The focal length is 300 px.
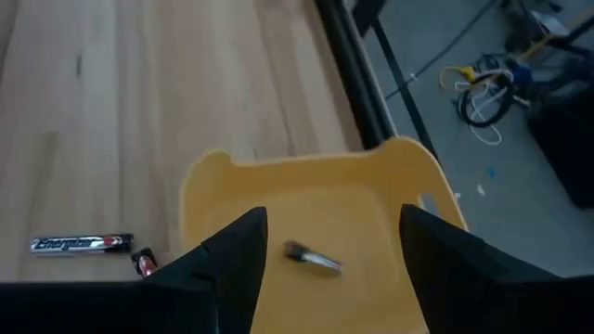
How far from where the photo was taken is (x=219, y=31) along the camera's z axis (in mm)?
255

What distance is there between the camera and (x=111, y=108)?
0.197 m

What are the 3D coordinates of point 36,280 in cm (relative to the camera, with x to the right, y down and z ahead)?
(-13.0, 5.5, 14.8)

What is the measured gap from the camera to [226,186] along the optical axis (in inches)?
6.68

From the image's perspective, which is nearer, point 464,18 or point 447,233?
point 447,233

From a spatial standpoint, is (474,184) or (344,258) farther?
(474,184)

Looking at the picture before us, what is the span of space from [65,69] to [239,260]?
205 millimetres

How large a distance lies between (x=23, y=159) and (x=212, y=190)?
4.31 inches

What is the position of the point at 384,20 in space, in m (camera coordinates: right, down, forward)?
(0.543, -0.938, 1.902)

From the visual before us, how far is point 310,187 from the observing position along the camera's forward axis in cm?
20.7

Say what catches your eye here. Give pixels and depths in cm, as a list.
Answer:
- yellow tray (306, 204): 20.9 cm

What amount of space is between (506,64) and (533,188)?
0.791 metres

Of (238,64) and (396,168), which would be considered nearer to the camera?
(396,168)

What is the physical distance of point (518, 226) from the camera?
1511mm

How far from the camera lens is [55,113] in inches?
7.23

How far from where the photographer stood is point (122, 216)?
0.566 feet

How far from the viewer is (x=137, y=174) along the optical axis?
18.5cm

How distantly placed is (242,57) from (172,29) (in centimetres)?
5.9
